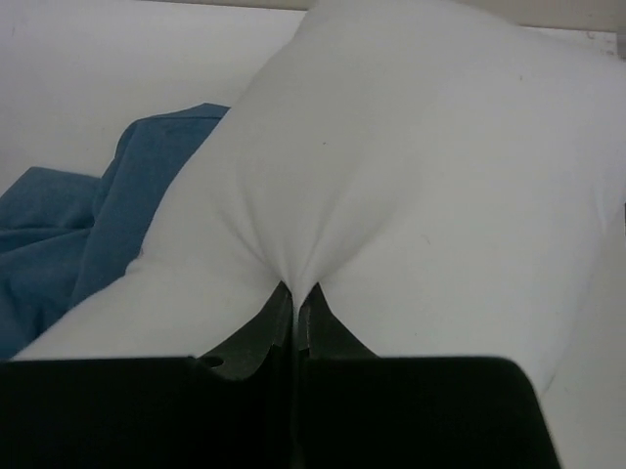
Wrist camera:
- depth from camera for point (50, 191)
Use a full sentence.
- In this image, the depth of point (50, 191) is roughly 46.3cm.
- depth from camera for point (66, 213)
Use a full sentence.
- In this image, the depth of point (66, 213) is roughly 45.5cm.
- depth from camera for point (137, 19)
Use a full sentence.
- In this image, the depth of point (137, 19) is roughly 52.5cm.
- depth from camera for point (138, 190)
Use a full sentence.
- In this image, the depth of point (138, 190) is roughly 43.9cm.
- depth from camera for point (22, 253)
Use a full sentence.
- In this image, the depth of point (22, 253) is roughly 44.5cm.
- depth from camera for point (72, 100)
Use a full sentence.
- In this image, the depth of point (72, 100) is roughly 49.9cm.
